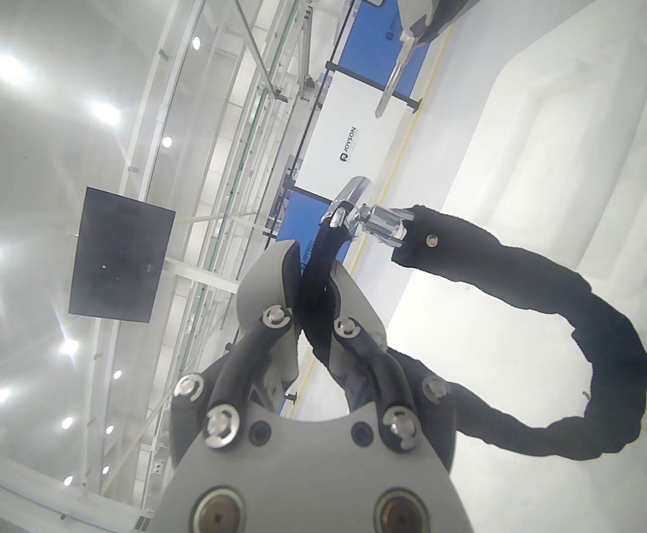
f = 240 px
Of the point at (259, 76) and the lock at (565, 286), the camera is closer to the lock at (565, 286).
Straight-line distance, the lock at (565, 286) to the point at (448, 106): 2.76 metres.
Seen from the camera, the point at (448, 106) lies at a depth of 2.15 metres.
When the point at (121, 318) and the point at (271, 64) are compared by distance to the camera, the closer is the point at (121, 318).
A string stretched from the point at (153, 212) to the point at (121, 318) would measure 1.39 metres.
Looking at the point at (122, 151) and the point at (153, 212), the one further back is the point at (122, 151).
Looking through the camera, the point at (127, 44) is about 2.97 metres away.
